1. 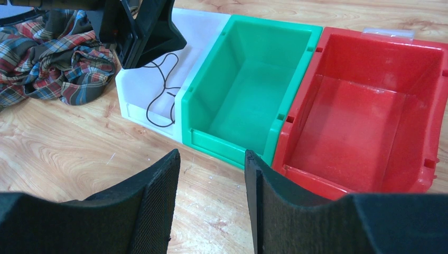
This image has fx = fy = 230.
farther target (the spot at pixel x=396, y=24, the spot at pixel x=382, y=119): The spot at pixel x=396, y=24
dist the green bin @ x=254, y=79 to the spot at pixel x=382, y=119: 6.9 inches
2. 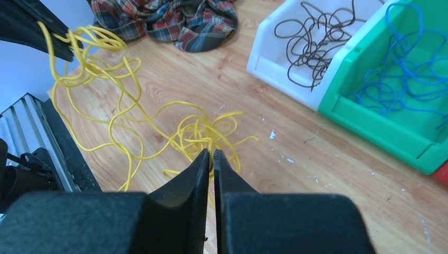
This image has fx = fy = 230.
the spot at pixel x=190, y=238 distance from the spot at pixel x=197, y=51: 15.8 inches
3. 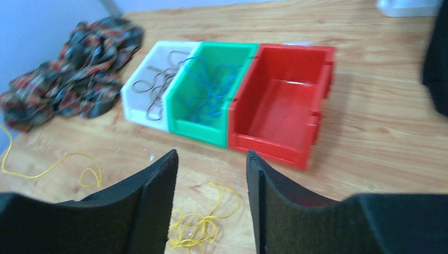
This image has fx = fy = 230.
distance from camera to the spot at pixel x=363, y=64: 15.4 inches
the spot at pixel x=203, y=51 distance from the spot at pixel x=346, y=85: 10.3 inches
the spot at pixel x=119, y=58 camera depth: 24.3 inches
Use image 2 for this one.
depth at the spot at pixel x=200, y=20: 17.4 inches
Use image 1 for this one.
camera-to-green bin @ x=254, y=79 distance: 13.6 inches
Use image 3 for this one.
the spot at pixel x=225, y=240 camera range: 12.3 inches
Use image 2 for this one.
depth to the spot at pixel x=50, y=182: 14.0 inches
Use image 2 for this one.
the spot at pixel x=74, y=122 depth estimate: 17.3 inches
